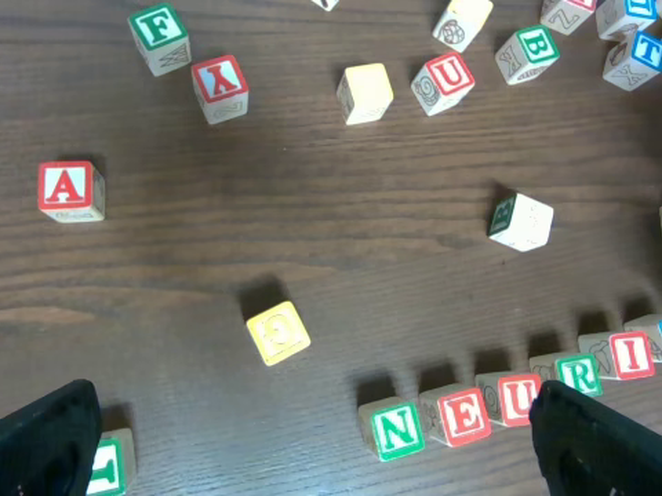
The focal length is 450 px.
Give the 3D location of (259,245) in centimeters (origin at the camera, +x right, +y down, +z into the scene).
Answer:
(-4.9, -0.1, 30.9)

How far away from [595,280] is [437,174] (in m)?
0.15

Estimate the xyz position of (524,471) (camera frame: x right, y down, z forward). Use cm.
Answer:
(13.5, 15.6, 31.6)

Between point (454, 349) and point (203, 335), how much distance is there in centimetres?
17.5

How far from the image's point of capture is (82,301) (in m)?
0.28

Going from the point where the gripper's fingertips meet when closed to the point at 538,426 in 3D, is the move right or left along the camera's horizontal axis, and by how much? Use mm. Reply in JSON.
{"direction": "right", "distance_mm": 47}

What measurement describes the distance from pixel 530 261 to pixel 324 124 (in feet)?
0.62

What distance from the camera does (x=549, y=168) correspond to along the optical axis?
371mm

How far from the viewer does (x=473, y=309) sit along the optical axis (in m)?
0.33

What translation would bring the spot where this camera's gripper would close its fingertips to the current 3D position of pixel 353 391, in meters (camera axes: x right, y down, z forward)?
(0.020, 0.063, 0.207)

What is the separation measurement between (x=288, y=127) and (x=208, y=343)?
0.17 m

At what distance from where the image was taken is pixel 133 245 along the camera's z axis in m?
0.29

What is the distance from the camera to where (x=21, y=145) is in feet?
0.95

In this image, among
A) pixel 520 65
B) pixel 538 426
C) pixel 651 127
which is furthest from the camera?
pixel 651 127

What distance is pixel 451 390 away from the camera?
0.975ft

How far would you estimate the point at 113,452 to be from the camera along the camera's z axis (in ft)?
0.78

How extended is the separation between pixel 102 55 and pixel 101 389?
0.758ft

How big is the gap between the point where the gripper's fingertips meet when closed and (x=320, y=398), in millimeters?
212

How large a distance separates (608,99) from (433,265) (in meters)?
0.23

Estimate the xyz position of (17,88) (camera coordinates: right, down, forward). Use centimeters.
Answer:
(-21.6, -10.9, 29.6)

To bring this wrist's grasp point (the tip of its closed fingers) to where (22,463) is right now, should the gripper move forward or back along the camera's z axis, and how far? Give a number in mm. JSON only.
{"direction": "back", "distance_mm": 24}

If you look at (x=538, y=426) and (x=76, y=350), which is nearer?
(x=538, y=426)

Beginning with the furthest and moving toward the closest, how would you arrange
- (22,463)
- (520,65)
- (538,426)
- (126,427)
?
1. (520,65)
2. (126,427)
3. (538,426)
4. (22,463)

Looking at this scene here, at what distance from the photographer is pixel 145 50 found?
28.9 cm

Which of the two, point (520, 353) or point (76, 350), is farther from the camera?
point (520, 353)

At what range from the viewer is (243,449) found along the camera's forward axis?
28.0 cm

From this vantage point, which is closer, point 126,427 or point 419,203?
point 126,427
